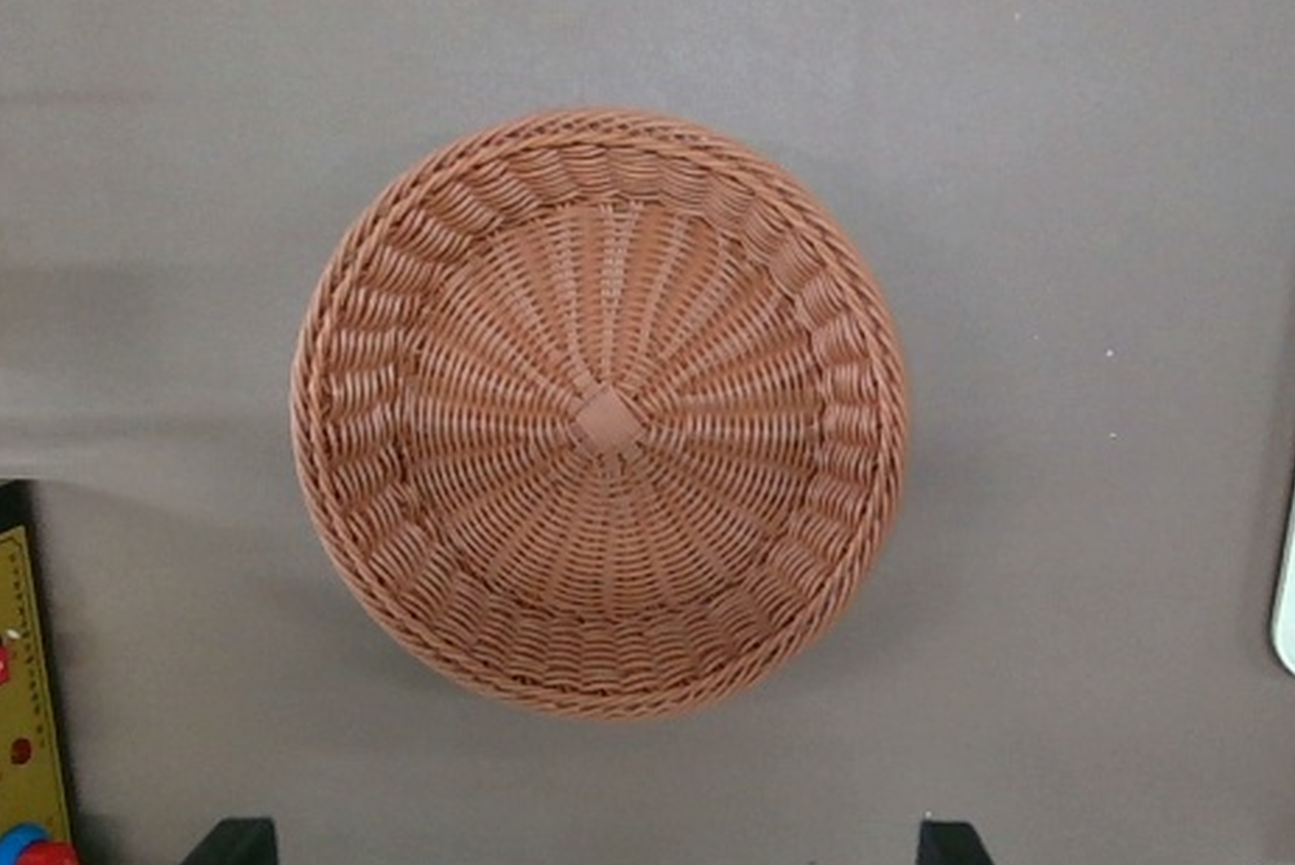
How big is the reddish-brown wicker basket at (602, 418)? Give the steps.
True span ≈ 28.9 cm
Opposite edges: (295, 414), (904, 414)
Apparent span = 904 − 295 = 609 px
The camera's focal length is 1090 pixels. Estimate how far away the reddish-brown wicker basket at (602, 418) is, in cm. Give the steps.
Distance from the camera = focal length × true span / apparent span = 1090 × 28.9 / 609 = 51.7 cm
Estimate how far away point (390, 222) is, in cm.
49.8
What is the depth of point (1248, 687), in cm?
60.0
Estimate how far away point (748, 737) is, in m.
0.612
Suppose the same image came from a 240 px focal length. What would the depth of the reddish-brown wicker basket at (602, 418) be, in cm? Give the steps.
Distance from the camera = focal length × true span / apparent span = 240 × 28.9 / 609 = 11.4 cm
